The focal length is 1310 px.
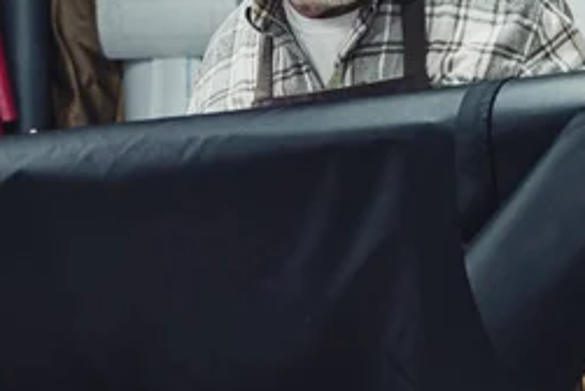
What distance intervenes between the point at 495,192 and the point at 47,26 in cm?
204

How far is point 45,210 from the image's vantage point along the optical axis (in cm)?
103

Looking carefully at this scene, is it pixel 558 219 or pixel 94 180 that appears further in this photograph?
pixel 94 180

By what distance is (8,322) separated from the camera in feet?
3.56

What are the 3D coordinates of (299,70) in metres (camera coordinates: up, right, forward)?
(0.16, 0.01, 1.70)

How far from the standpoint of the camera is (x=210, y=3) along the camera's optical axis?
253 centimetres

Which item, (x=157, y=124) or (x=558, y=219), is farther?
(x=157, y=124)

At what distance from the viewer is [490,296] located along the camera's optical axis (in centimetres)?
78

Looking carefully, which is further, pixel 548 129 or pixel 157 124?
pixel 157 124

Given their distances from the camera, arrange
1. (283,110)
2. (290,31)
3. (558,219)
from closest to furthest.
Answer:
(558,219)
(283,110)
(290,31)

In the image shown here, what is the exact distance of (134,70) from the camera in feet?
8.83

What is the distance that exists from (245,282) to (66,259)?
0.16 metres

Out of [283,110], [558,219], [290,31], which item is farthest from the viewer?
[290,31]

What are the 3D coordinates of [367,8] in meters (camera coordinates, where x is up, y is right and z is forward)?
(0.24, 0.09, 1.64)

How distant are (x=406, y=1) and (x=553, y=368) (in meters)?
0.92

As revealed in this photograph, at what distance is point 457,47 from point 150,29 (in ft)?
3.66

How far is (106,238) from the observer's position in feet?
3.30

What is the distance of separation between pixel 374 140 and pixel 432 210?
0.06 metres

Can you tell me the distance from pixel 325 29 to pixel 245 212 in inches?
30.3

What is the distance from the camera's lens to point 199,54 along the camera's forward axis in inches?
103

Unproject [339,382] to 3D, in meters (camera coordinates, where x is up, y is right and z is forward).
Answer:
(-0.13, 0.03, 0.94)

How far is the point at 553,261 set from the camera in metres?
0.77

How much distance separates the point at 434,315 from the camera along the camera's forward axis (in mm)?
880
